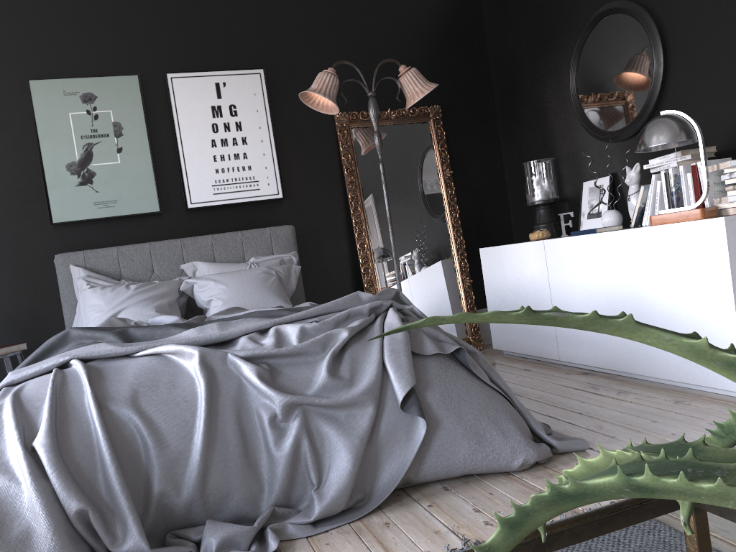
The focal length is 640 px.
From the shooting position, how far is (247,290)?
4.43 metres

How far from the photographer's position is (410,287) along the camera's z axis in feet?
17.9

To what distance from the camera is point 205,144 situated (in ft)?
16.5

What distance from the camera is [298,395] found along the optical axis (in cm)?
241

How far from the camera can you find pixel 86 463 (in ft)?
7.15

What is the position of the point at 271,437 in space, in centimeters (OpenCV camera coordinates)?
(-36, 55, 237)

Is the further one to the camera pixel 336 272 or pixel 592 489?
pixel 336 272

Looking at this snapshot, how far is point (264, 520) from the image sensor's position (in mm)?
2231

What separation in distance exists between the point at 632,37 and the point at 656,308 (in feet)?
6.17

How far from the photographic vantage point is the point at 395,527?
7.22ft

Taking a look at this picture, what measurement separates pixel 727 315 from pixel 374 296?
5.51ft

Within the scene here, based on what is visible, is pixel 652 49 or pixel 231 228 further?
pixel 231 228

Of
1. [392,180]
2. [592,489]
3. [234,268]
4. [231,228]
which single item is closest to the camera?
[592,489]

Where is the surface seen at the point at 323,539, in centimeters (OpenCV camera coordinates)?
(-15, 86, 219)

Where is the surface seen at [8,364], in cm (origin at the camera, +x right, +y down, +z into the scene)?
(-227, 47, 402)

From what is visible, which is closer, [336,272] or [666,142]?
[666,142]

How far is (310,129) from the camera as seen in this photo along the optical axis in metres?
5.35

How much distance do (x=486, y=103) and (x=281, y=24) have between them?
197cm

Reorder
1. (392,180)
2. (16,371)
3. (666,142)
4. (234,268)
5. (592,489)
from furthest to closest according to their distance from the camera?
(392,180), (234,268), (666,142), (16,371), (592,489)

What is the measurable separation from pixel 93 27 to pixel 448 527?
4521 millimetres

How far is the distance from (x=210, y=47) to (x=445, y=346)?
3571 mm

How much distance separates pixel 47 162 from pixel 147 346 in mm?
2745

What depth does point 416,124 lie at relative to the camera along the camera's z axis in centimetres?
561
